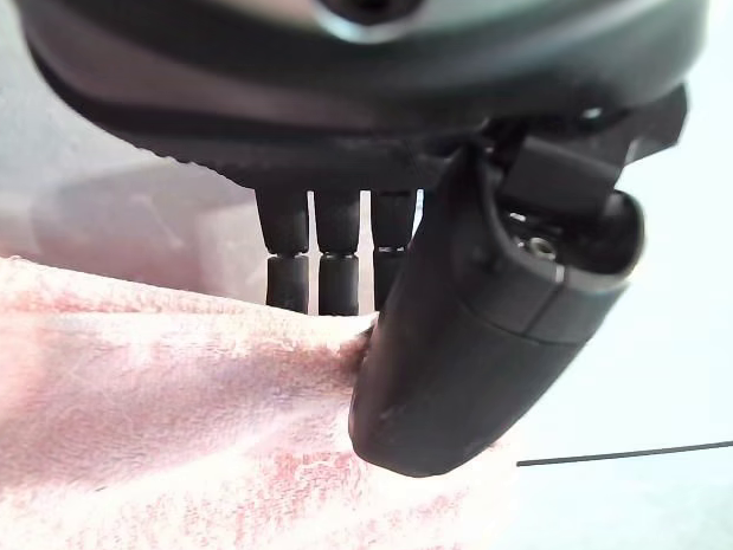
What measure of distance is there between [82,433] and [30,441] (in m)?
0.02

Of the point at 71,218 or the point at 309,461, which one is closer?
the point at 309,461

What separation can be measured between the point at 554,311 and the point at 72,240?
0.18 metres

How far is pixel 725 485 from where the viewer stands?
0.30 metres

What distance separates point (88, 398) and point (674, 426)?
373 mm

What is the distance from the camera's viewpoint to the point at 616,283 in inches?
1.79

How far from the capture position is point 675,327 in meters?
0.23

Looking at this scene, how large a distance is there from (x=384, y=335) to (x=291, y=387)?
0.05 metres

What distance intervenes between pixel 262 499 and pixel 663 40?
0.15m

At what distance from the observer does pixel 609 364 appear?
0.24 m

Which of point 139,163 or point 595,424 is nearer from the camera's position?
point 139,163

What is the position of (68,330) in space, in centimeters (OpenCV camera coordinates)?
(-9.5, 1.8, 11.4)

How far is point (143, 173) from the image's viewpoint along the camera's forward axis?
0.487ft

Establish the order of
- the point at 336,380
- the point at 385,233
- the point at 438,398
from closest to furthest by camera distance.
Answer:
the point at 438,398, the point at 336,380, the point at 385,233

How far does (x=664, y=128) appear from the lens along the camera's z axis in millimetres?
49

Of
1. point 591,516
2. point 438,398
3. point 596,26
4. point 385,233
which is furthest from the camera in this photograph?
point 591,516

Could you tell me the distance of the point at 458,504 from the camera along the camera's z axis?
13.8 centimetres

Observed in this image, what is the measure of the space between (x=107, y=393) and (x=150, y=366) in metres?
0.02

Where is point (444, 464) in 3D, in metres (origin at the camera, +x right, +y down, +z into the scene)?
(0.017, 0.041, 0.076)

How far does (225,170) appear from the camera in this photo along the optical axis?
0.272 ft

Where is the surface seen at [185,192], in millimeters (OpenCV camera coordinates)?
(-77, -35, 154)

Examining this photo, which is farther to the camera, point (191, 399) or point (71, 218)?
point (71, 218)

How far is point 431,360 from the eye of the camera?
0.06 metres
